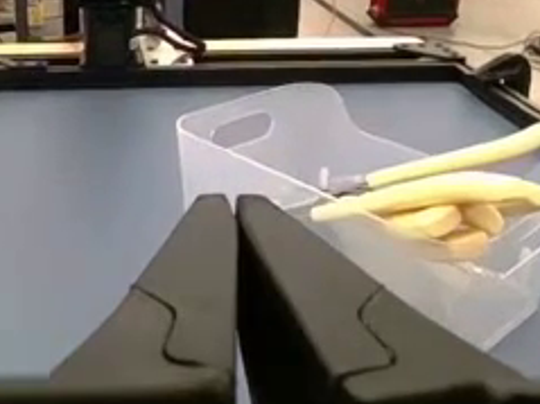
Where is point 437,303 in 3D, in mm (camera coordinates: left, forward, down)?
(-74, 356, 45)

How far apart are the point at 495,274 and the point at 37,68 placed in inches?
20.69

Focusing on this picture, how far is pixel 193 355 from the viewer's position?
0.06m

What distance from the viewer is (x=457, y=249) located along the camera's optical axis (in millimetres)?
330

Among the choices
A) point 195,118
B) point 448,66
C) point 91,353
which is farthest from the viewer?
point 448,66

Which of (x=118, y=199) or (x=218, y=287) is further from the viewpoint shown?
(x=118, y=199)

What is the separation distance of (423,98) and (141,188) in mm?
338

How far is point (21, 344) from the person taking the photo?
372 millimetres

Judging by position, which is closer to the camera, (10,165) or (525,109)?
(10,165)

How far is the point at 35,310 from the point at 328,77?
0.47 meters

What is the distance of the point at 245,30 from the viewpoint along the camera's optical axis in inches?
116.84

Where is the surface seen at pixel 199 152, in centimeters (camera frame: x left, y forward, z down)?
(4.1, 42.4, -2.9)

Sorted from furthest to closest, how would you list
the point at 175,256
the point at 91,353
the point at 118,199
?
the point at 118,199 → the point at 175,256 → the point at 91,353

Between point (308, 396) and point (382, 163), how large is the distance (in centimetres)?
43.1

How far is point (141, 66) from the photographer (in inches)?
29.42

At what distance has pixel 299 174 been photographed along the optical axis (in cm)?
52.7

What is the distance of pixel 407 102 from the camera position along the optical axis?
737 mm

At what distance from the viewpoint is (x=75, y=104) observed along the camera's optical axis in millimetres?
688

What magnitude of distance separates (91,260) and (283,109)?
16.5cm

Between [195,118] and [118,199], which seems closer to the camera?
[195,118]

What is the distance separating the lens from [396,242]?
1.153 ft

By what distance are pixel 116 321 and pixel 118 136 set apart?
0.57 meters

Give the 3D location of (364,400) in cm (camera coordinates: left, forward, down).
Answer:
(-0.7, 6.0, 1.5)
